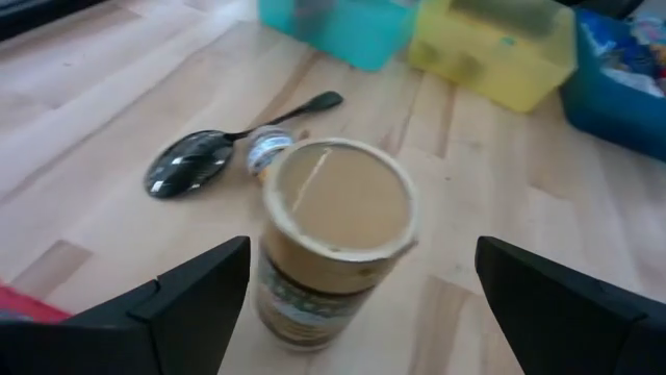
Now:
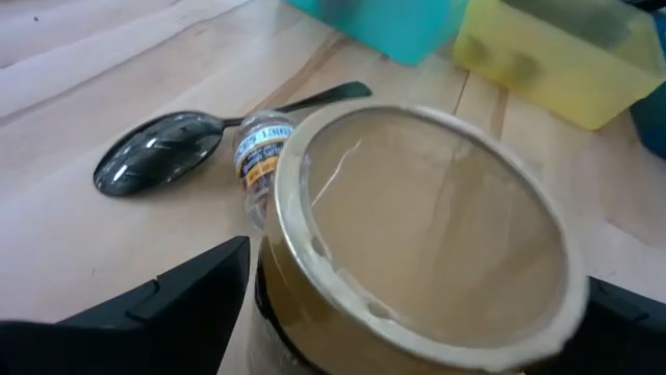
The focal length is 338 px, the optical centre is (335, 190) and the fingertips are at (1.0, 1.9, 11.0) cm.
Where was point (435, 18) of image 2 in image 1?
[389, 34]
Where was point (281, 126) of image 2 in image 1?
[279, 137]
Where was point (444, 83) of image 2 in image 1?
[403, 84]
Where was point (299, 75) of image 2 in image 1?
[284, 90]
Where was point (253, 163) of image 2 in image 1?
[262, 165]
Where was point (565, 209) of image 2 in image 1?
[496, 179]
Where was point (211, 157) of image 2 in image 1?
[227, 165]
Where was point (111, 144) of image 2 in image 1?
[148, 162]
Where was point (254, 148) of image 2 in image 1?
[261, 155]
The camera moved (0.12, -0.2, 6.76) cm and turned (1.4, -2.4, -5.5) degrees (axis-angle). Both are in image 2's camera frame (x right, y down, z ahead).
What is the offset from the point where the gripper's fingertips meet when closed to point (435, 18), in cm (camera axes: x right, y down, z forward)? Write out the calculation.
Same point in image 1: (389, 34)
Lens distortion: small
Without the rotation = (389, 34) rotated by (-1.4, 2.4, 5.5) degrees = (417, 49)
Disparity in y = 49 − 18 = 31 px
Pixels from centre = 49 − 190 = -141 px
Depth = (focal length × move down − pixels from centre × move ahead) ÷ disparity = (338 × (-0.2) − (-141) × 6.76) ÷ 31 = (-67.6 − (-953.16)) ÷ 31 = 885.56 ÷ 31 = 28.6 cm
Right of the camera ≈ 8.5 cm
Down from the camera ≈ -14.8 cm
From the fingertips = (right, down, depth) − fingertips = (8.5, -14.8, 28.6) − (1.0, 1.9, 11.0) = (7.5, -16.7, 17.6) cm
Between the fingers? no
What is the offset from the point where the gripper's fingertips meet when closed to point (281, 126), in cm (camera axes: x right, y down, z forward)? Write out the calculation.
Same point in image 1: (279, 137)
Lens distortion: small
Without the rotation = (279, 137) rotated by (-1.4, 2.4, 5.5) degrees = (298, 141)
Disparity in x = 298 − 281 = 17 px
Pixels from centre = 298 − 335 = -37 px
Depth = (focal length × move right − pixels from centre × move ahead) ÷ disparity = (338 × 0.12 − (-37) × 6.76) ÷ 17 = (40.56 − (-250.12)) ÷ 17 = 290.68 ÷ 17 = 17.1 cm
Right of the camera = (x − centre x) × depth ÷ focal length = (281 − 335) × 17.1 ÷ 338 = -2.7 cm
Down from the camera = (y − centre y) × depth ÷ focal length = (126 − 190) × 17.1 ÷ 338 = -3.2 cm
From the fingertips = (right, down, depth) − fingertips = (-2.7, -3.2, 17.1) − (1.0, 1.9, 11.0) = (-3.7, -5.1, 6.1) cm
Between the fingers? no
